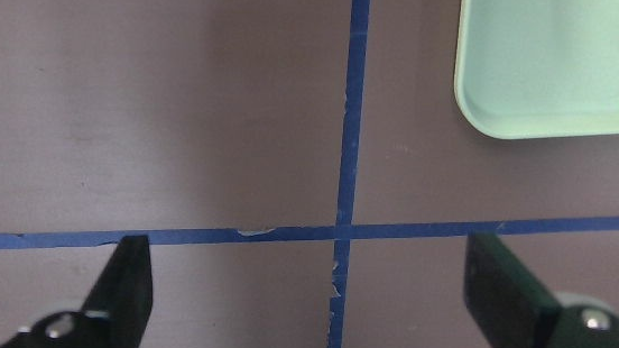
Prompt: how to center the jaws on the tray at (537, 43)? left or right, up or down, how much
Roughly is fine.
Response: 13 cm right and 5 cm up, then it's aligned.

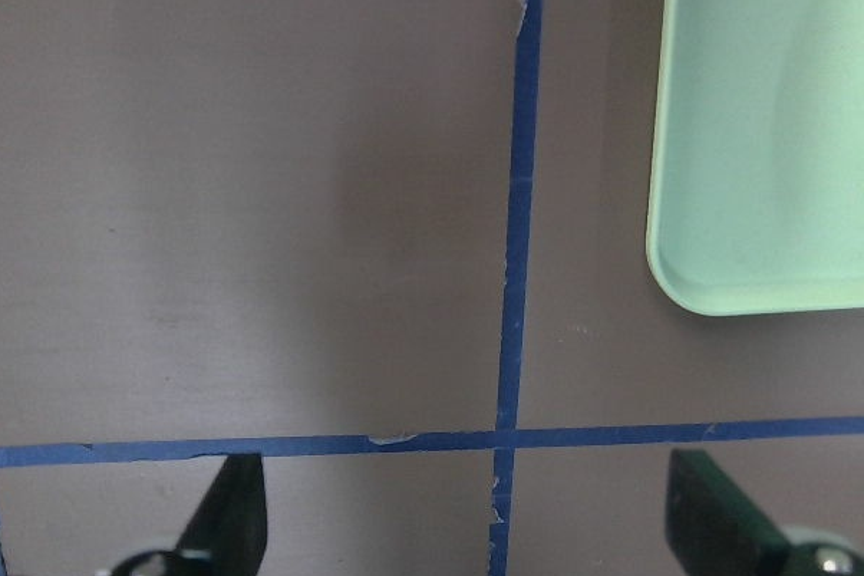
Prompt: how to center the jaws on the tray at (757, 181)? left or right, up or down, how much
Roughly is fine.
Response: 13 cm right and 6 cm up, then it's aligned.

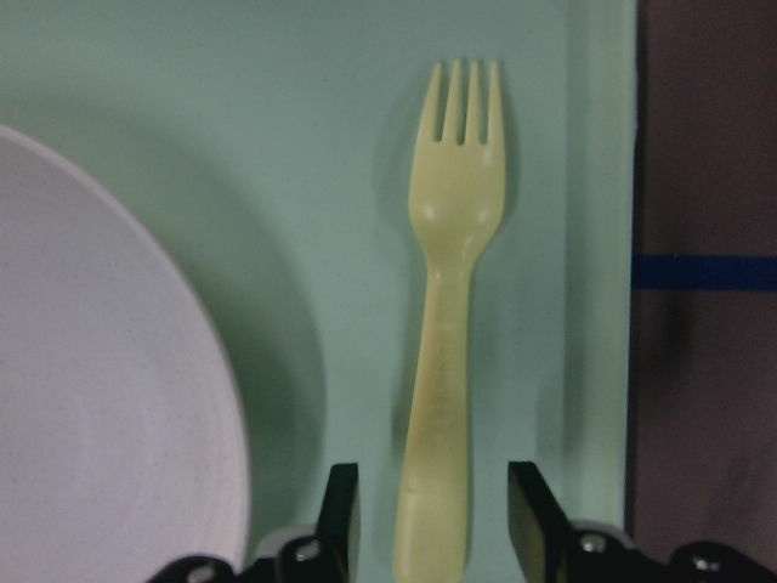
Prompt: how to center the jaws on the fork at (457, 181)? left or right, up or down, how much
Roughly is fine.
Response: 1 cm right and 9 cm up, then it's aligned.

